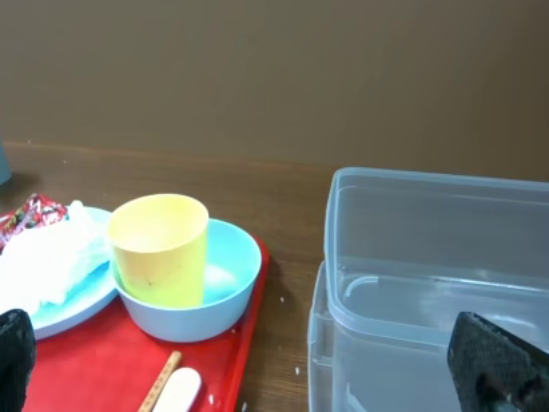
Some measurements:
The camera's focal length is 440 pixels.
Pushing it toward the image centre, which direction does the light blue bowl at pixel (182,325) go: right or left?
right
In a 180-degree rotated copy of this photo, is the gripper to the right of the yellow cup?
no
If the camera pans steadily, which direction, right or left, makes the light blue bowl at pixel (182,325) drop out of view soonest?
right
